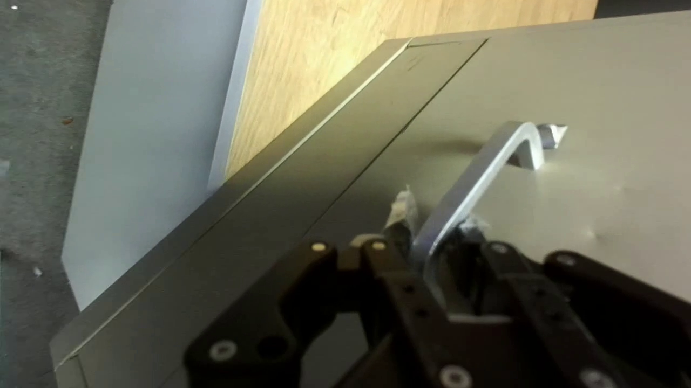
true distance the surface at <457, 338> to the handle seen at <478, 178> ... 8.6 centimetres
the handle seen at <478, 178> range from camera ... 15.1 centimetres
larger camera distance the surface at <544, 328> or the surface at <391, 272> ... the surface at <391, 272>
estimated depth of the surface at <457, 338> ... 7.8 centimetres
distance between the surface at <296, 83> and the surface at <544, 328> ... 32.8 centimetres
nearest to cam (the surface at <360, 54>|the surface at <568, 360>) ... the surface at <568, 360>
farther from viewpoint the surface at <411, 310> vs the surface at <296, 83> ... the surface at <296, 83>
